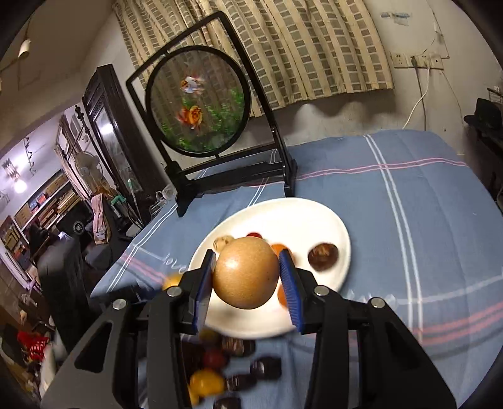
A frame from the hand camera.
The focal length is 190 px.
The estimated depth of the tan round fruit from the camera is 10 cm.
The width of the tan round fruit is 4 cm.
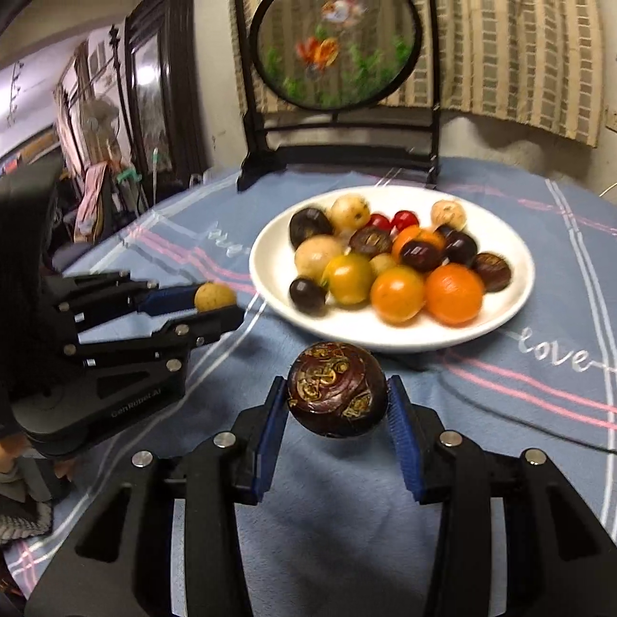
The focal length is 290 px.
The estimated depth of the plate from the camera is 17 cm.
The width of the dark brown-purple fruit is 4 cm.
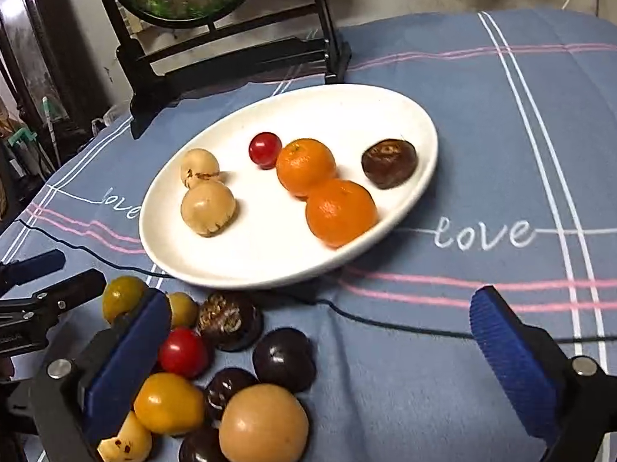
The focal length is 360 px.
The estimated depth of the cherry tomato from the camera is 32 cm.
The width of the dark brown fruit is 4 cm.
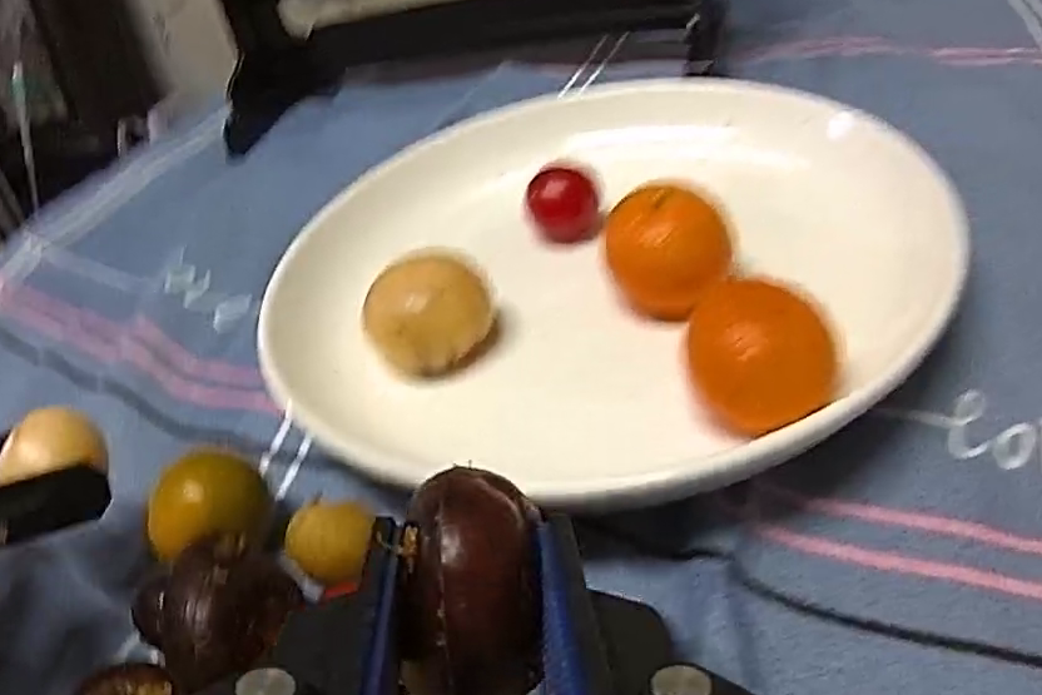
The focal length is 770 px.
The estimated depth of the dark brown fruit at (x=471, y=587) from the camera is 11 cm.
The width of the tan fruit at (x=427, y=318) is 5 cm.
